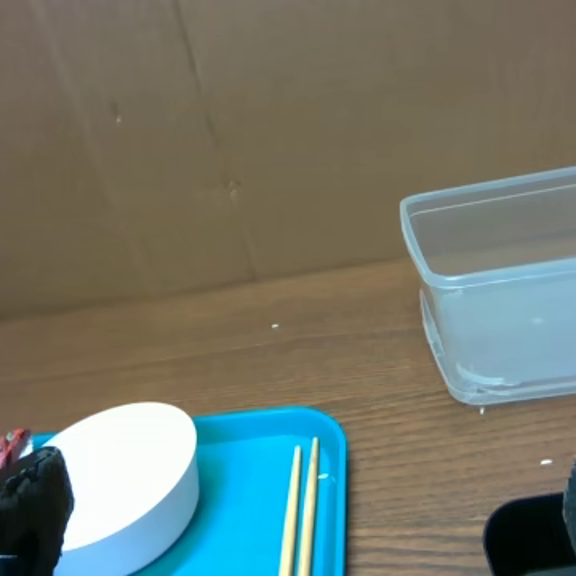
How far to go forward till I'm level with the chopstick at (296, 458)?
Answer: 8.0 inches
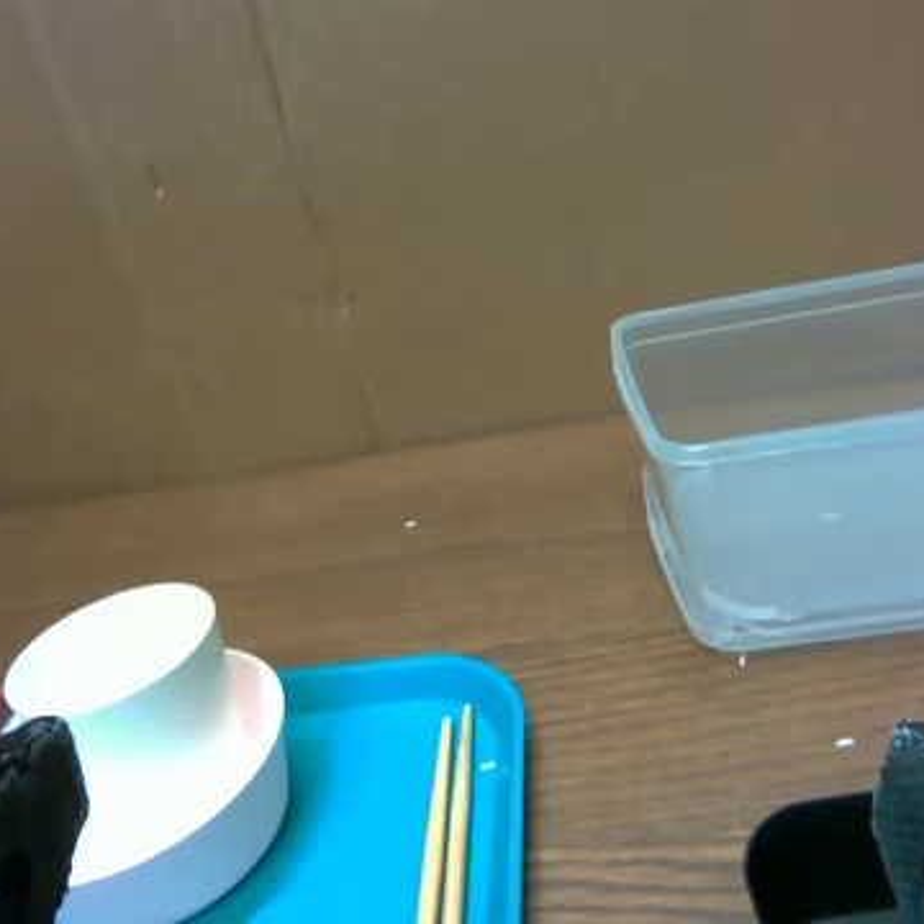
How far to go forward till I'm level with the chopstick at (445, 735)?
Answer: 8.0 inches
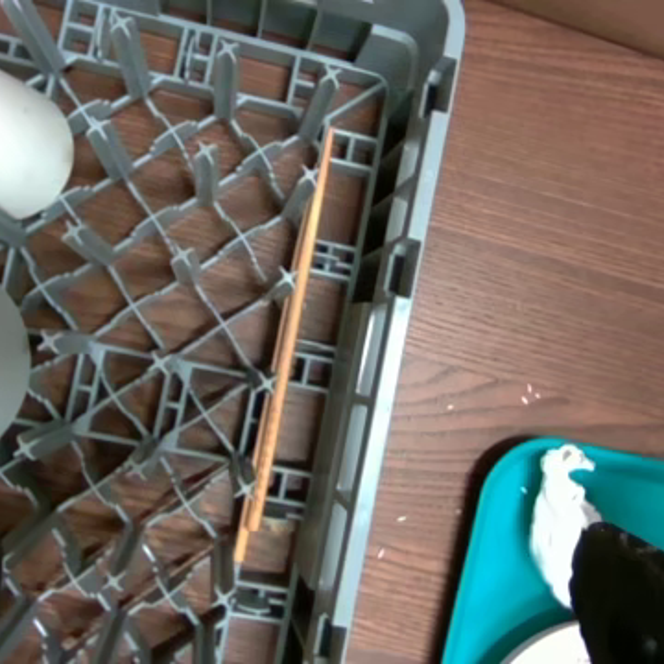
How far to go forward till I'm level with the grey dish rack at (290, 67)?
Answer: 13.7 inches
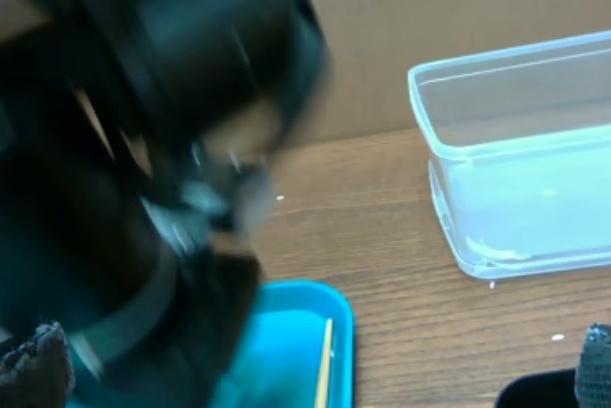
How far to go forward till I'm level with the wooden chopstick?
Answer: 7.5 inches
